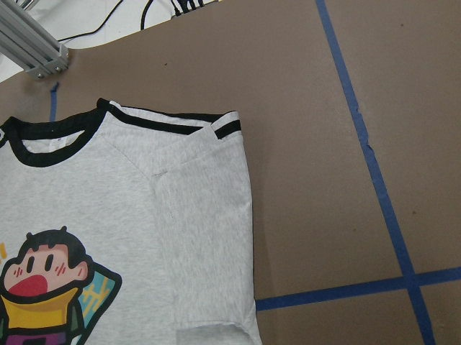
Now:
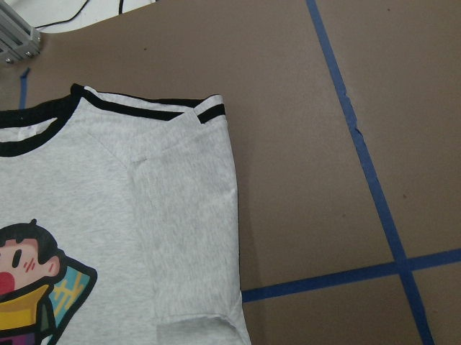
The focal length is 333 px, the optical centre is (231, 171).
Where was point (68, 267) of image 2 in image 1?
[96, 272]
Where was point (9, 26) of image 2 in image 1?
[40, 45]
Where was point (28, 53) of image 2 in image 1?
[57, 68]
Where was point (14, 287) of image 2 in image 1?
[47, 289]
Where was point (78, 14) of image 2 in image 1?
[103, 26]
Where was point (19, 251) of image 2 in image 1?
[51, 255]
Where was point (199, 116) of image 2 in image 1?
[216, 131]
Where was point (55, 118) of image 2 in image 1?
[83, 131]
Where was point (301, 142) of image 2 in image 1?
[314, 157]
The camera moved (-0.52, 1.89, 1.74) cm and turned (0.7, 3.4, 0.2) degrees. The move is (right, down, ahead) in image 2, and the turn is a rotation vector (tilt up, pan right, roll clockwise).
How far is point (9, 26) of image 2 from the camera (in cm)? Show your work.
Same point in image 1: (40, 45)
Lens distortion: small
Without the rotation = (40, 45) rotated by (-0.7, -3.4, -0.2) degrees = (13, 46)
Shift in y = 46 - 26 = 20 px
Pixels from centre = 46 - 171 = -125 px
Depth = (focal length × move down - pixels from centre × move ahead) / shift = (333 × 1.89 - (-125) × 1.74) / 20 = (629.37 - (-217.5)) / 20 = 846.87 / 20 = 42.3 cm
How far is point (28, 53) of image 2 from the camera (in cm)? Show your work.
Same point in image 1: (57, 68)
Lens distortion: small
Without the rotation = (57, 68) rotated by (-0.7, -3.4, -0.2) degrees = (31, 70)
Shift in y = 70 - 53 = 17 px
Pixels from centre = 70 - 171 = -101 px
Depth = (focal length × move down - pixels from centre × move ahead) / shift = (333 × 1.89 - (-101) × 1.74) / 17 = (629.37 - (-175.74)) / 17 = 805.11 / 17 = 47.4 cm
